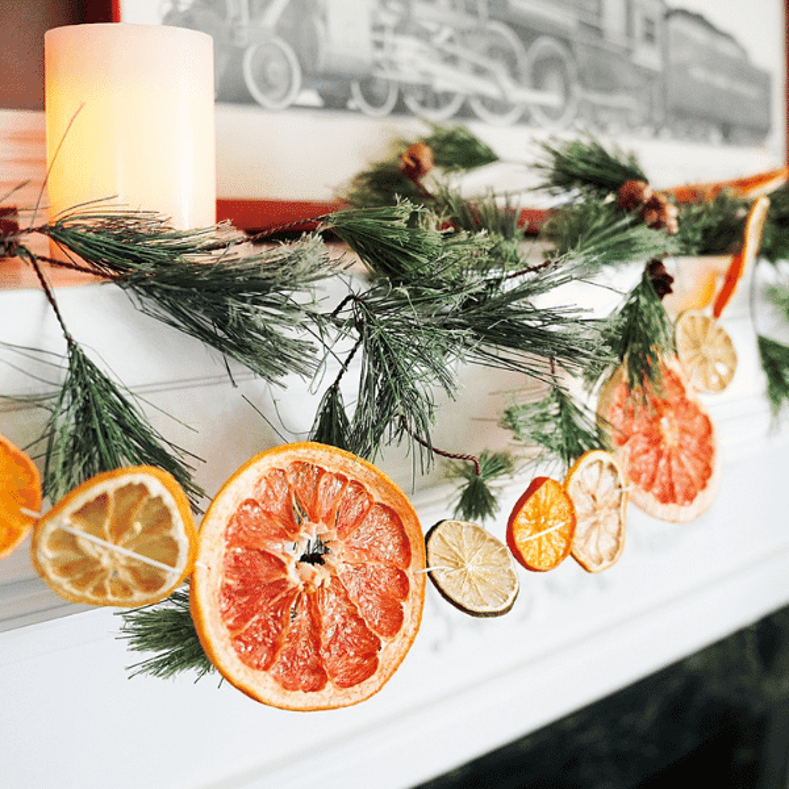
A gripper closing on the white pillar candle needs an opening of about 8 cm.
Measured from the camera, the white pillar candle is 54 cm away.
